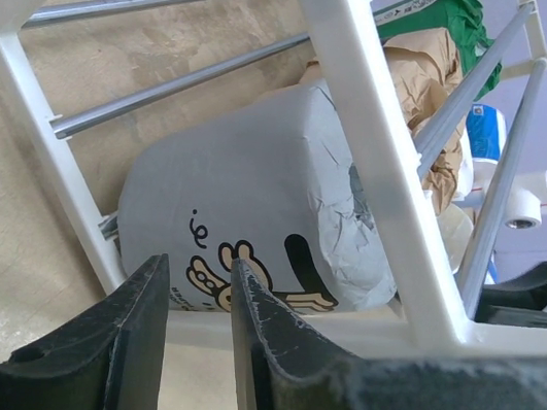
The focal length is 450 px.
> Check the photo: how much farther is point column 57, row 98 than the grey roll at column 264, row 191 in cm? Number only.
6.5
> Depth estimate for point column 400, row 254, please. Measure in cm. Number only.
13.5
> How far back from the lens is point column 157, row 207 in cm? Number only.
21.2
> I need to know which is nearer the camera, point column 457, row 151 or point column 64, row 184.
point column 64, row 184
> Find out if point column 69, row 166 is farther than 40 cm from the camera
No.
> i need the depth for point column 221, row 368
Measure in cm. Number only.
32.7
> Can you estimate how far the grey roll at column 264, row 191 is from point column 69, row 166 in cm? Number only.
10.7
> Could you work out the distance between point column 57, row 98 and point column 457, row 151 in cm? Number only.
25.9
